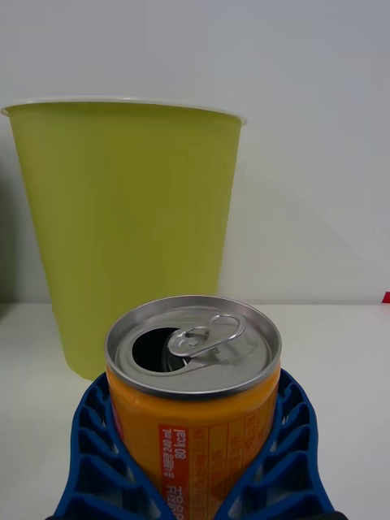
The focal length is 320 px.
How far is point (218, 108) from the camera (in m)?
0.375
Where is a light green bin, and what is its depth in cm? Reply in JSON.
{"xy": [113, 208], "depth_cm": 22.0}
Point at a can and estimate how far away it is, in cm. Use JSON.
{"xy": [166, 405], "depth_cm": 8.9}
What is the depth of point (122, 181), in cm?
21.2
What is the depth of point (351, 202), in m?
0.419
